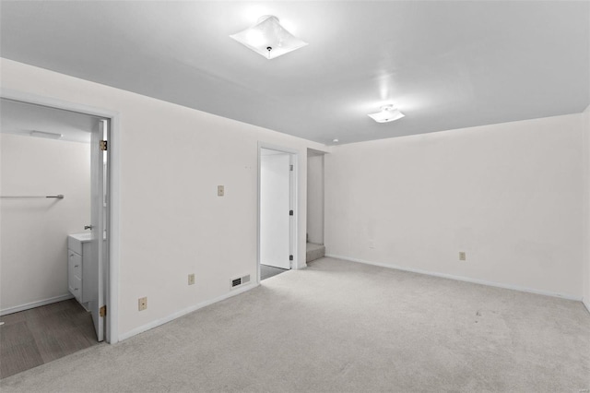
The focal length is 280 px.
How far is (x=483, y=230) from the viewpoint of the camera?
4.03m

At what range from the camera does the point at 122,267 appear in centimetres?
256

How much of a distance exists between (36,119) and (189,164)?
4.75 feet

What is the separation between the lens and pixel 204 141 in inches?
128

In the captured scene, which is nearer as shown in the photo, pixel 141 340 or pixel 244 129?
pixel 141 340

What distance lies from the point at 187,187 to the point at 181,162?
28cm

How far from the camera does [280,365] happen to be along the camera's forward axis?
2.17 m

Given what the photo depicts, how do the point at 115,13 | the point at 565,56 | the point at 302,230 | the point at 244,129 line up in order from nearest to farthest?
1. the point at 115,13
2. the point at 565,56
3. the point at 244,129
4. the point at 302,230

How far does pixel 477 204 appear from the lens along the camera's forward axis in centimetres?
406

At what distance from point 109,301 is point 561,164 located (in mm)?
5194

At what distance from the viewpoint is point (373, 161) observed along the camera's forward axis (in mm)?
5062

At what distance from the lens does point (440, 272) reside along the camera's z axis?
4.39 m

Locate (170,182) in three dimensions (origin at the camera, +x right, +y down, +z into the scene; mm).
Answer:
(-1286, -147, 2924)

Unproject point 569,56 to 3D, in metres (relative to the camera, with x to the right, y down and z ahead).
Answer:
(1.87, -0.95, 1.94)

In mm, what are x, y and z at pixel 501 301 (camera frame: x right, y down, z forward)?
(2487, 1257, 3414)

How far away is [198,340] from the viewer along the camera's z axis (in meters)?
2.51

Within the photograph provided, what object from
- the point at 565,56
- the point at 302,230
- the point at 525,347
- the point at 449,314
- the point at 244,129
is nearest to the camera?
the point at 565,56

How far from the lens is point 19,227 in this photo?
133 inches

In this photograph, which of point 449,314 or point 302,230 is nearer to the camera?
point 449,314

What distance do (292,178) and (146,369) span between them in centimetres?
331

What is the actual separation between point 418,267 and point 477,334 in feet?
6.54

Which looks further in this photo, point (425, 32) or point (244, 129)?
point (244, 129)

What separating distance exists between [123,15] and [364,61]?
1488 millimetres
